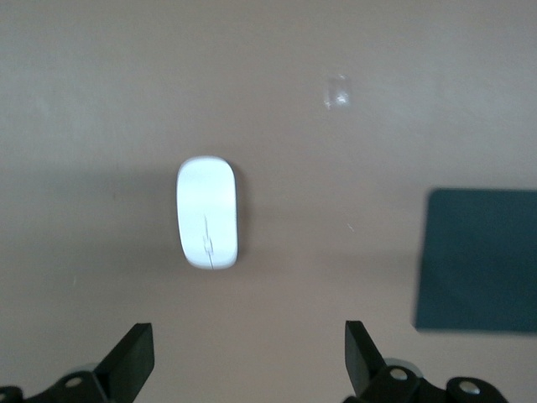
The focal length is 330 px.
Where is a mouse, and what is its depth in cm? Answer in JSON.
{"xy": [205, 178], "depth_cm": 32.6}
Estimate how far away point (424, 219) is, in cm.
33.6
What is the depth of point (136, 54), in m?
0.313
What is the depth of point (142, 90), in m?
0.319
